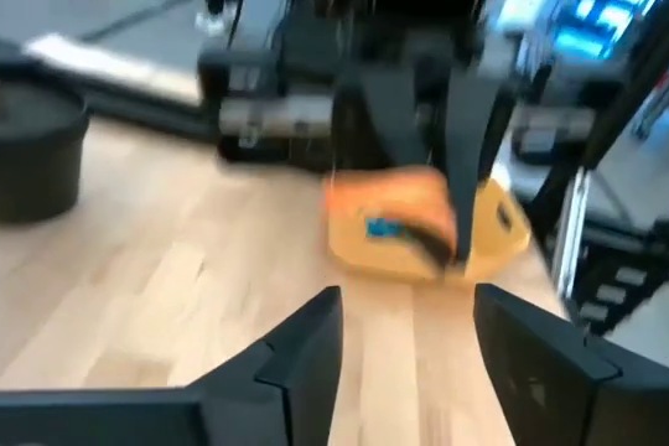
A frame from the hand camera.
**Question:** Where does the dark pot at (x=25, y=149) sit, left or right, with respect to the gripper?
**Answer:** Left.

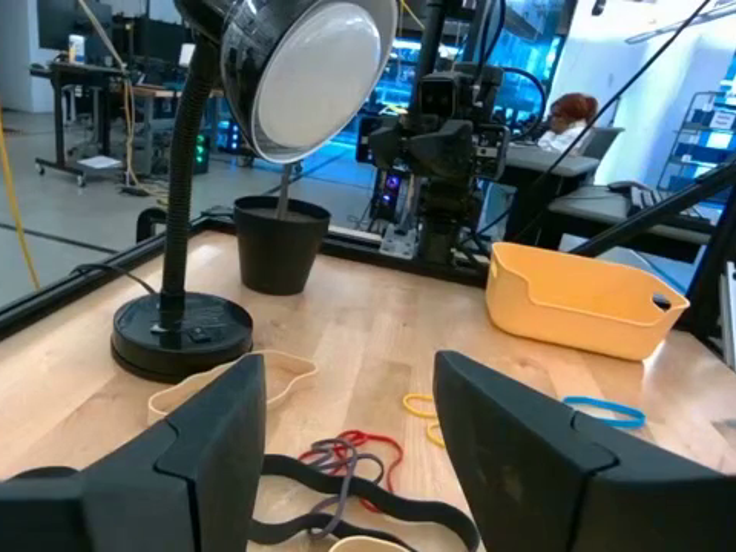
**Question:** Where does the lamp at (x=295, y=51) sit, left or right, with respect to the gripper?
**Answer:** Left.

